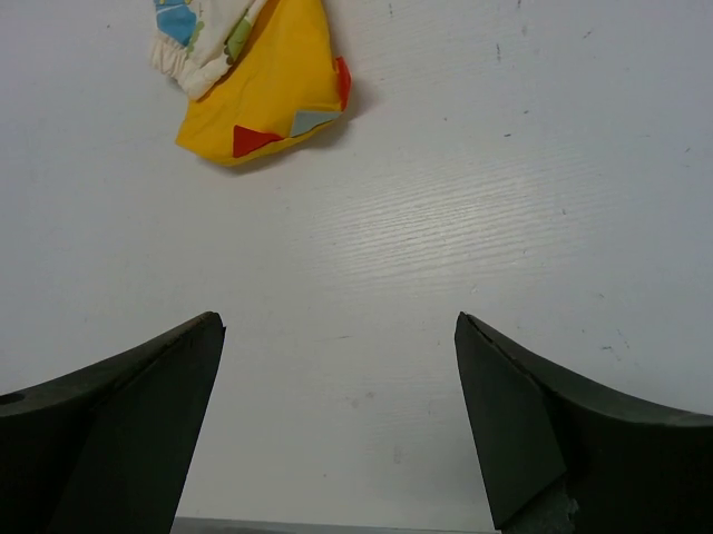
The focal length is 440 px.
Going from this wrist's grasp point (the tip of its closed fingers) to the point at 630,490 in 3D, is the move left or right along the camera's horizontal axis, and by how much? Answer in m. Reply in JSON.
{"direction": "right", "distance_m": 0.043}

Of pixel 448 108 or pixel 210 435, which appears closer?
pixel 448 108

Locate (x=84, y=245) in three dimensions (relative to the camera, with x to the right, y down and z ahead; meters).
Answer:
(-0.304, -0.032, 0.482)

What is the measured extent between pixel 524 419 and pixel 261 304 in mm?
334

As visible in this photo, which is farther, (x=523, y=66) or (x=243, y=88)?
(x=243, y=88)

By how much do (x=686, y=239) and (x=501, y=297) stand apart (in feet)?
0.419

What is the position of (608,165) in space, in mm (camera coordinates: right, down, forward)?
(183, -79, 314)

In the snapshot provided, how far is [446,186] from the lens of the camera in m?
0.352

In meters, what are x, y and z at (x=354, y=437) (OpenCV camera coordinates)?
(-0.002, 0.137, 0.363)

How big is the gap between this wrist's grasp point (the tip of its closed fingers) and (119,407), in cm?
7.7

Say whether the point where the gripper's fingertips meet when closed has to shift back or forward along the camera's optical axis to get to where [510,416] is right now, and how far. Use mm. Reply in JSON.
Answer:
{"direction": "back", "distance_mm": 52}

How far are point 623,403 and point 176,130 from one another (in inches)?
18.55

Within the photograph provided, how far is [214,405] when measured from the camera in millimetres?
411

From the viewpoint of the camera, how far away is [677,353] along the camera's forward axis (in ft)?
0.956

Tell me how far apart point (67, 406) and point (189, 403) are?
52mm

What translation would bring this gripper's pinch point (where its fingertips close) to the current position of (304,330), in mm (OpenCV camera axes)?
(-39, 34, 235)

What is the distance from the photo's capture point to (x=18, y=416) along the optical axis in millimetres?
60

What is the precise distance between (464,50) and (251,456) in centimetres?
39.7

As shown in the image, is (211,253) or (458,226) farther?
(211,253)

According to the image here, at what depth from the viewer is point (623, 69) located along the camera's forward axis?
31.5cm

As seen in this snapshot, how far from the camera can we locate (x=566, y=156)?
1.060 feet

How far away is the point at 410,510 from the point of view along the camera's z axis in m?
0.343

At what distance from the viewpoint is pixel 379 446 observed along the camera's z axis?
0.355 m

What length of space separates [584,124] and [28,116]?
24.09 inches

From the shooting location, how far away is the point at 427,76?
0.363 m
